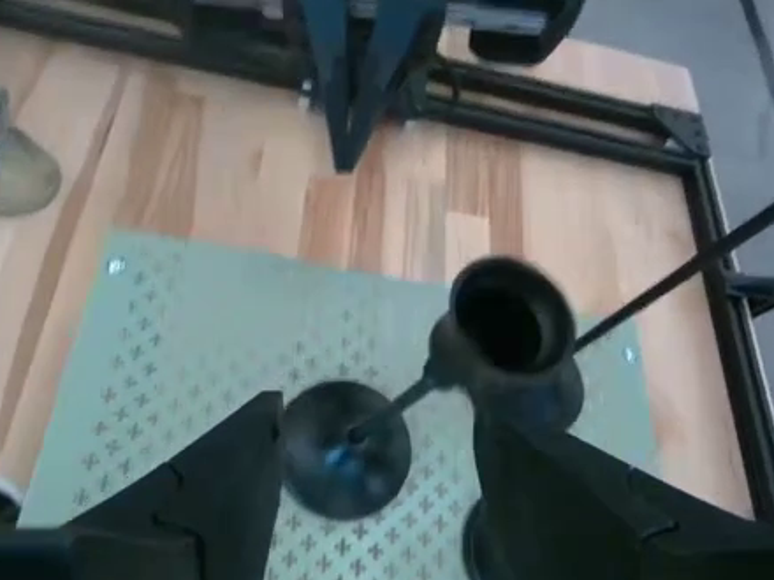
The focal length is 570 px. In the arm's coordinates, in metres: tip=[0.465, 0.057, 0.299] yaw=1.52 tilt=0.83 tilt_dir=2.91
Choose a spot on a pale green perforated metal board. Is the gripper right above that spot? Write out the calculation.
Pale green perforated metal board: at (217, 324)
Where the gripper would land: (252, 543)
Gap right in the image ≈ -0.036 m
Gap up in the image ≈ 0.096 m
Image right, in the arm's axes = (cos(yaw), sin(yaw)) = (cos(1.52), sin(1.52)) = (0.051, 0.999)
Image up, in the arm's axes = (-sin(yaw), cos(yaw)) = (-0.999, 0.051)
Move = gap right × image right + gap up × image up = -0.036 × (0.051, 0.999) + 0.096 × (-0.999, 0.051) = (-0.098, -0.031) m
Target = tip + move = (0.465, 0.057) + (-0.098, -0.031) = (0.367, 0.026) m
Length of the move = √((-0.098)² + (-0.031)²) = 0.103 m
Lined up (within 0.02 m)? 0.103 ≥ 0.02, so no
